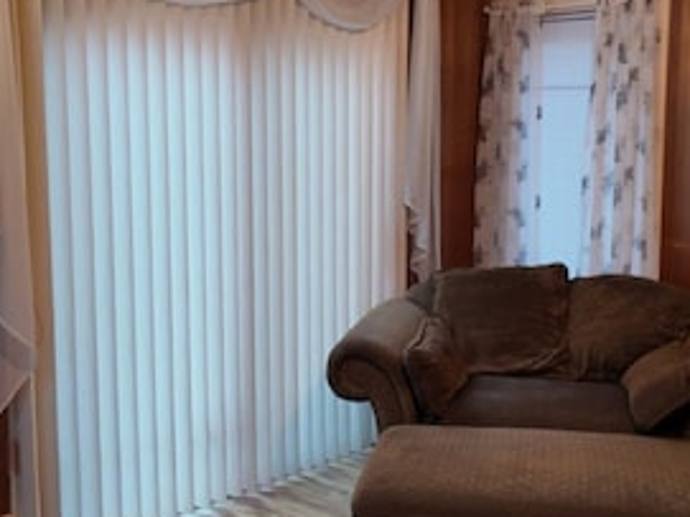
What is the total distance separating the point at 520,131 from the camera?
15.2 feet

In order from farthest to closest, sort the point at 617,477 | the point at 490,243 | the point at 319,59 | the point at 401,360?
the point at 490,243 > the point at 319,59 > the point at 401,360 > the point at 617,477

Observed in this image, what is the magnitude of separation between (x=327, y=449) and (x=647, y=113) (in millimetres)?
2038

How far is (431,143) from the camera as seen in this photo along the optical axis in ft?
14.6

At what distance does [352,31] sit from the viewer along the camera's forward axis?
4.14m

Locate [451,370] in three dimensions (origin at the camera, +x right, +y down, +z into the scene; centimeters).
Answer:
(39, 40, 353)

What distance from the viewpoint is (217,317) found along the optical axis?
378cm

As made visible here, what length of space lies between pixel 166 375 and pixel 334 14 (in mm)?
1611

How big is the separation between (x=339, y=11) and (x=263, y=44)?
40 centimetres

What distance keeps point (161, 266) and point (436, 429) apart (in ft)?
3.83

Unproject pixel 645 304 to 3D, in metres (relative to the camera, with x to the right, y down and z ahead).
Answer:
(1.18, 0.18, 3.80)

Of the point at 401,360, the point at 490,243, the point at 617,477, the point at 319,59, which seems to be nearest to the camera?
the point at 617,477

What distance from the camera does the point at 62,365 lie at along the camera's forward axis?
332 cm

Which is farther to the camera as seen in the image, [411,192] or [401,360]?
[411,192]

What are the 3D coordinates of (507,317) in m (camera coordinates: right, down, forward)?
(0.65, 0.23, 3.90)

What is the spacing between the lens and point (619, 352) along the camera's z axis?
12.2 ft

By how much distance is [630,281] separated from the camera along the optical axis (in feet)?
12.9

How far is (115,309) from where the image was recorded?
135 inches

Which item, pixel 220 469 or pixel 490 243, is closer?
pixel 220 469

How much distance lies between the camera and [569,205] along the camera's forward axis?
4537mm

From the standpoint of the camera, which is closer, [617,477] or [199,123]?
[617,477]

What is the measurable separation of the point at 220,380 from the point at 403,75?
1606 millimetres

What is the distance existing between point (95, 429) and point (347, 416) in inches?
53.3
